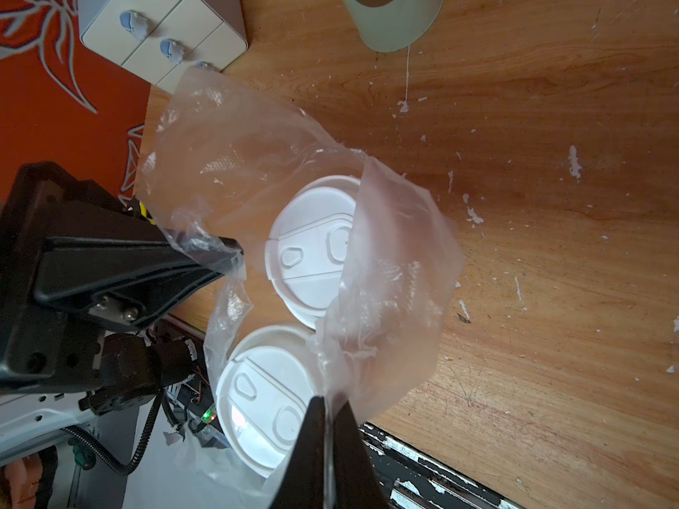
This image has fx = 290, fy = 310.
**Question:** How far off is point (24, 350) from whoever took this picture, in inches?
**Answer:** 4.3 inches

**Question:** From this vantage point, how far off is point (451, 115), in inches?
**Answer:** 12.4 inches

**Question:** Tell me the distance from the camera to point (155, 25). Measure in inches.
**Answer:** 15.1 inches

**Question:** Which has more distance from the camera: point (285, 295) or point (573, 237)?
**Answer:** Point (573, 237)

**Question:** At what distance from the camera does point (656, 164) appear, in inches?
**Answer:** 9.5 inches

